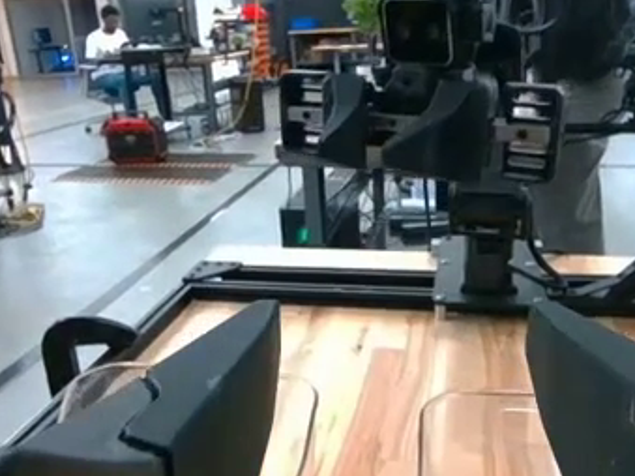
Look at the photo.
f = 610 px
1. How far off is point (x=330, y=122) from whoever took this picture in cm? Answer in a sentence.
In camera coordinates, point (x=330, y=122) has a depth of 37 cm.
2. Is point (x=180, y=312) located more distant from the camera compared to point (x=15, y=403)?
no
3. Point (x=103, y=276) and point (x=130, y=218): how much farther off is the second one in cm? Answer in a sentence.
The depth of point (x=130, y=218) minus the depth of point (x=103, y=276) comes out to 79 cm.
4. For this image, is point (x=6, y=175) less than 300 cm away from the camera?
no
